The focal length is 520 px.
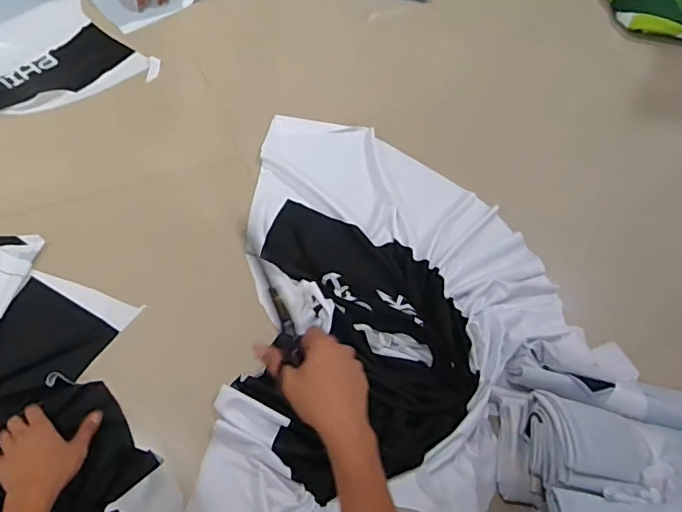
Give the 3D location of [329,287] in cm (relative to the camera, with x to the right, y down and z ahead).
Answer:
(-2.4, 5.1, 84.2)

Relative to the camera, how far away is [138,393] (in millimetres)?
715

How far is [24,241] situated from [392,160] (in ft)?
2.21

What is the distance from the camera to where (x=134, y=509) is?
2.067ft

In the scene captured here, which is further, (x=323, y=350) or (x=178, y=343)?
(x=178, y=343)

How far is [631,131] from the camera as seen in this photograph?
1340 millimetres

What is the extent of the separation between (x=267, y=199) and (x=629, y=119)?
924 millimetres

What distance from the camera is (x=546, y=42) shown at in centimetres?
158.2

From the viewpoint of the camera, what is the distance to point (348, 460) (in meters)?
0.47

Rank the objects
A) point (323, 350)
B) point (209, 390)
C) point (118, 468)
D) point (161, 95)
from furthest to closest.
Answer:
point (161, 95)
point (209, 390)
point (118, 468)
point (323, 350)

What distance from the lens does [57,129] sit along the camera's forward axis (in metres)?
0.93

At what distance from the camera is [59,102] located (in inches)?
37.54

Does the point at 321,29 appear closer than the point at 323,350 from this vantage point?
No

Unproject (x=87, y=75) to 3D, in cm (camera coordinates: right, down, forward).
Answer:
(-51.5, -36.7, 99.4)

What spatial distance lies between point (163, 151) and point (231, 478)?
1.950 ft

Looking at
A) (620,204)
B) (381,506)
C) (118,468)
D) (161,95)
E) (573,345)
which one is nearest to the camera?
(381,506)

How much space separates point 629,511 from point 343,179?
63.2 cm

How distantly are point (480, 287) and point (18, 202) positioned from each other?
801 mm

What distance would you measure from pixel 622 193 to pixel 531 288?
2.015 ft

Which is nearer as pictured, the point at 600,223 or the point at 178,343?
the point at 178,343

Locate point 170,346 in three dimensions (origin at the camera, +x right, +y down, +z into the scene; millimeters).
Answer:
(-259, 137, 754)

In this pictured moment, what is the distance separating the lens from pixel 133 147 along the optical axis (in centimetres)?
94.9

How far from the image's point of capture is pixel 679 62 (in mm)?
1249
